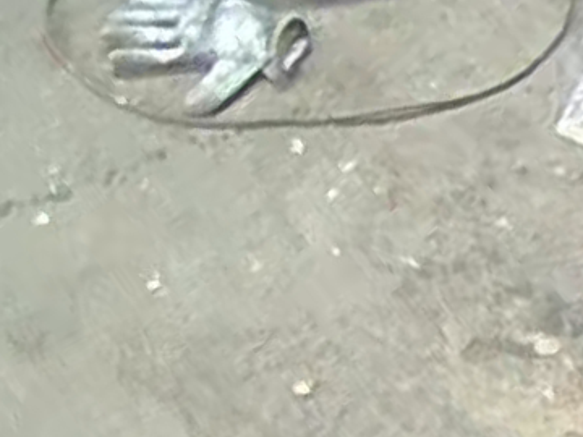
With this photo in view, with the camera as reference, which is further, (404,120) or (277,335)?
(404,120)

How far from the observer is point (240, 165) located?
1052 mm

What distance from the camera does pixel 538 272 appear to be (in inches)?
40.16

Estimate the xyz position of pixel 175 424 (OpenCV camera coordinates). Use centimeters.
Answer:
(-10.1, 17.9, 94.8)

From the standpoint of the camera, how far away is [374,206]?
1047 millimetres

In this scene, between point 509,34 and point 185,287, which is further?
point 509,34

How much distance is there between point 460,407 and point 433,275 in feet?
0.412

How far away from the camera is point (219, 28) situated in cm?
109.1

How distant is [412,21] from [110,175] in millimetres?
357

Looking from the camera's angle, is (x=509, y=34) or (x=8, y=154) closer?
(x=8, y=154)

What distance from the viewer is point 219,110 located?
107.3 cm

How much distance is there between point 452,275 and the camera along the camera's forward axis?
3.350 feet

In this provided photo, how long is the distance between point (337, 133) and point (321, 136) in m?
0.017

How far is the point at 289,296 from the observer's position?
100.4 centimetres

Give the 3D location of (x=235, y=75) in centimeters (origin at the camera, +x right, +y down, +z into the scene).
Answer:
(-5.6, -14.4, 107.6)

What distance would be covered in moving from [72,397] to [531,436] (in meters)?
0.406

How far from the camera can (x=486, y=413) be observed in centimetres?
96.8

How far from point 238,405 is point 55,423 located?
0.523 feet

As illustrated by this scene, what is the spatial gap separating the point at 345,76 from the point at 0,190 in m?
0.362

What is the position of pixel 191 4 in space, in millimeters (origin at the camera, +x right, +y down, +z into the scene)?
(-102, -220, 1096)

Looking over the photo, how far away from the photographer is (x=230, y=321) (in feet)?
3.244
